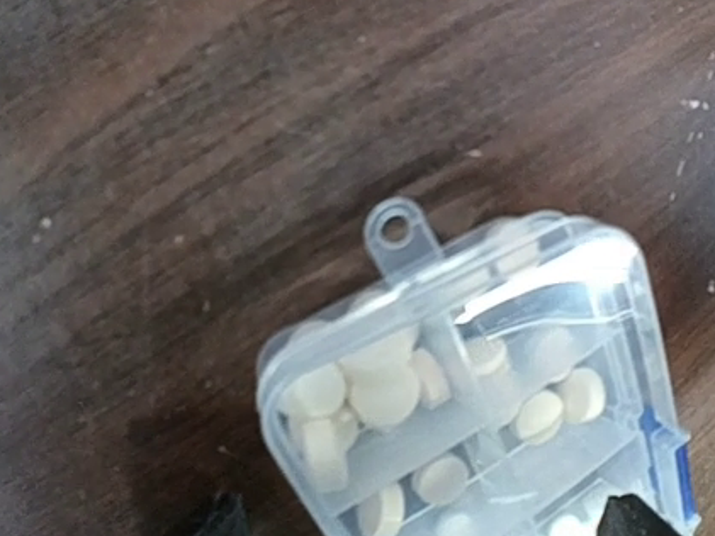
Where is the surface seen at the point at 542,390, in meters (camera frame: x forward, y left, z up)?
(0.098, -0.033, -0.023)

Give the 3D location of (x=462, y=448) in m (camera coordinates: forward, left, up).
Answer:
(0.095, -0.018, -0.032)

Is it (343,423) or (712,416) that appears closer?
(343,423)

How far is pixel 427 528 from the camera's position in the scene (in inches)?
3.71

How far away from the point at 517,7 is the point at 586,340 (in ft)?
0.221

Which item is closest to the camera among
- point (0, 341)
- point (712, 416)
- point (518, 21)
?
point (0, 341)

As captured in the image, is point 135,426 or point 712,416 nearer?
point 135,426

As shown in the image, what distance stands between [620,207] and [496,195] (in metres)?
0.034

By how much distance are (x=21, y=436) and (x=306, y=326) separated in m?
0.056

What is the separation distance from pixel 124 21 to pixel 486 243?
0.070 meters

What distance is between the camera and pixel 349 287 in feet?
0.335

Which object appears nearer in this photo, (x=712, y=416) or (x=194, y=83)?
(x=194, y=83)

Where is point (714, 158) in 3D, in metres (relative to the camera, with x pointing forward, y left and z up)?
(0.129, -0.094, 0.028)

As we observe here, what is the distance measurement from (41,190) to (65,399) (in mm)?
35

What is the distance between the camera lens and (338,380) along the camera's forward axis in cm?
8.5

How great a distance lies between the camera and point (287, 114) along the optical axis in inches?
3.71

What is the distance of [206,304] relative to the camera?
95 millimetres

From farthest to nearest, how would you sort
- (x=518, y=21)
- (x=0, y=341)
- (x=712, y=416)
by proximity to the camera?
1. (x=712, y=416)
2. (x=518, y=21)
3. (x=0, y=341)

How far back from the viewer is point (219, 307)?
0.096 m

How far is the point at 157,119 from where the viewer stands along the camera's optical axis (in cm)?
8.8

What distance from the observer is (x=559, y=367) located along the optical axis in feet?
0.320

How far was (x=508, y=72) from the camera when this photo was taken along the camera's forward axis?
0.106 meters
